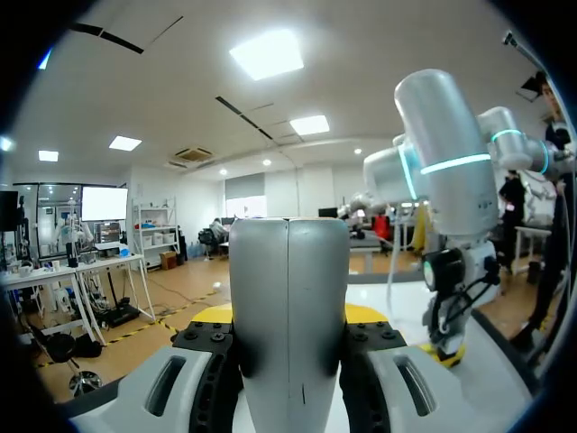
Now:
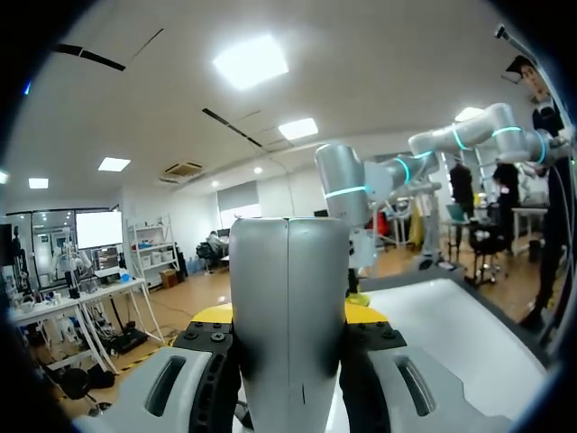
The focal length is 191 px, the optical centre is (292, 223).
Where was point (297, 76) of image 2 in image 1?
[310, 73]
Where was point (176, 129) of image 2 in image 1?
[189, 114]
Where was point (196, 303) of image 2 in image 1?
[192, 287]
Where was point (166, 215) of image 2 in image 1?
[172, 198]
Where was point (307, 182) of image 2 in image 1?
[315, 179]
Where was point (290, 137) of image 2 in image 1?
[301, 132]
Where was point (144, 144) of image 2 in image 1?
[157, 127]
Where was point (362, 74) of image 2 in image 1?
[377, 76]
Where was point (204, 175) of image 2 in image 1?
[213, 162]
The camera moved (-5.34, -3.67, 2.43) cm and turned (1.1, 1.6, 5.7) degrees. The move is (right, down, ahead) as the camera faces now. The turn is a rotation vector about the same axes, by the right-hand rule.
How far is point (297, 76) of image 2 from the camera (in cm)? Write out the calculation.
Same point in image 1: (310, 73)
Lens distortion: too large to triangulate
Depth by eye ~ 170.1 cm
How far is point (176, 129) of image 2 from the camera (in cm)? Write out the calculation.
Same point in image 1: (189, 114)
Lens distortion: too large to triangulate
Depth by eye ~ 213.5 cm
